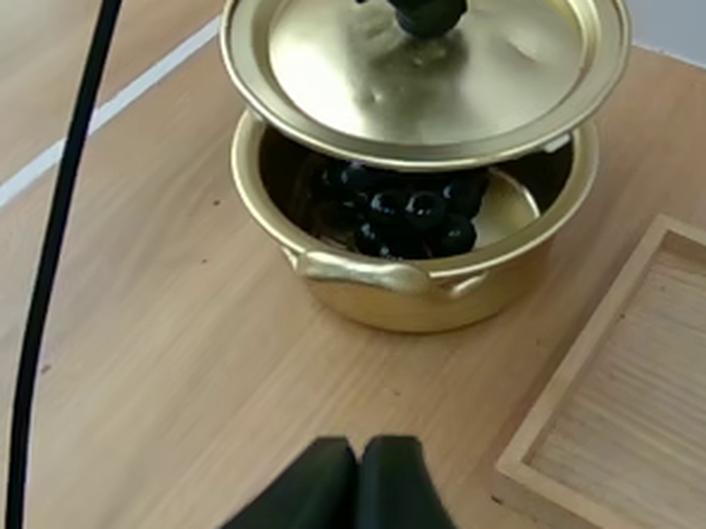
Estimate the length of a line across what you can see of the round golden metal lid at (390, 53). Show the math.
Physical size ≈ 16.4 cm
Endpoints: (240, 87), (620, 3)
Size in the image = √((620 − 240)² + (87 − 3)²) = 389 px
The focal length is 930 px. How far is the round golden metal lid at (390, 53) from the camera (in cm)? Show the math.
Distance from the camera = focal length × physical size / size in the image = 930 × 16.4 / 389 = 39.2 cm
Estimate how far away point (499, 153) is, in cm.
34.9
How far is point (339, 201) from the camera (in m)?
0.436
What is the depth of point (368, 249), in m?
0.424
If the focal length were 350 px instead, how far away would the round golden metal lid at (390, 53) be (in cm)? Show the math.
Distance from the camera = focal length × physical size / size in the image = 350 × 16.4 / 389 = 14.8 cm
